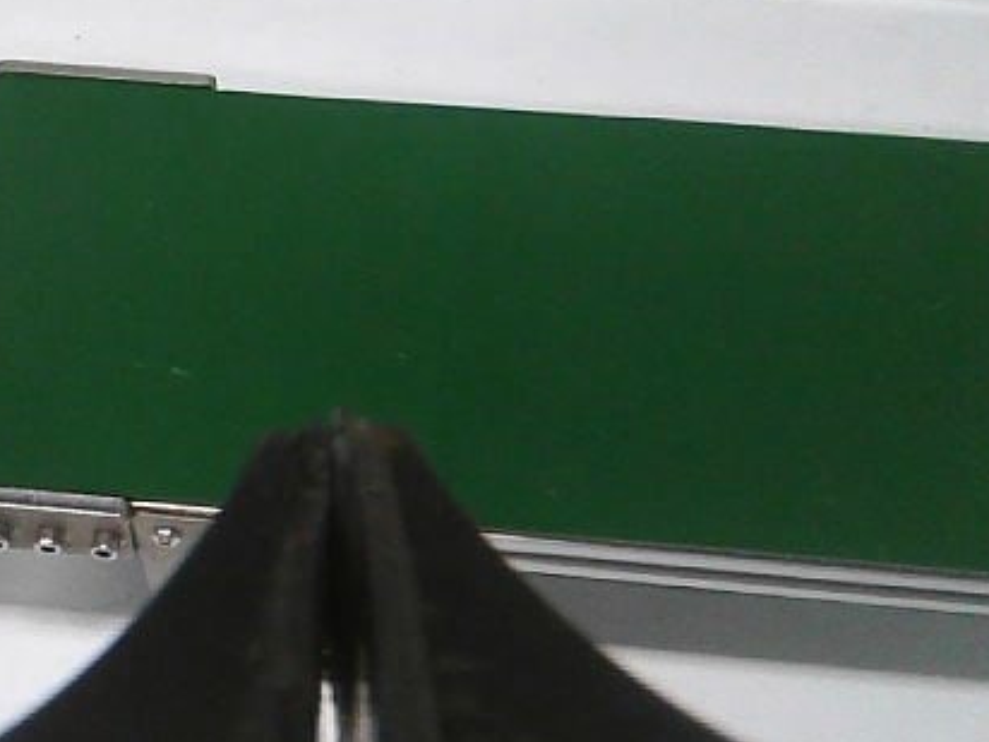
Are the fingertips left or right of the green conveyor belt at (798,344) from this viewpoint?
Options: right | left
Answer: left
Is it true that advancing the gripper 50 cm would make its fingertips undershoot the green conveyor belt at (798,344)?
Options: Yes | No
Answer: No
